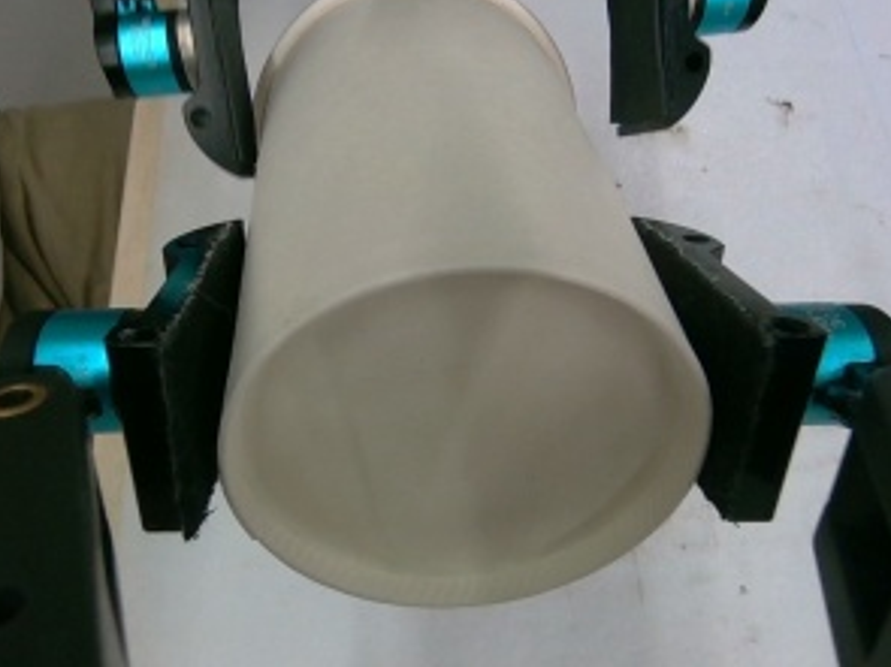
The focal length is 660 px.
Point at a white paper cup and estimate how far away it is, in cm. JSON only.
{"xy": [460, 448], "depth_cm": 8.1}
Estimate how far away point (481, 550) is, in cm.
9.0
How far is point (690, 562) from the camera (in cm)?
20.9
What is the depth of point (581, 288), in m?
0.067
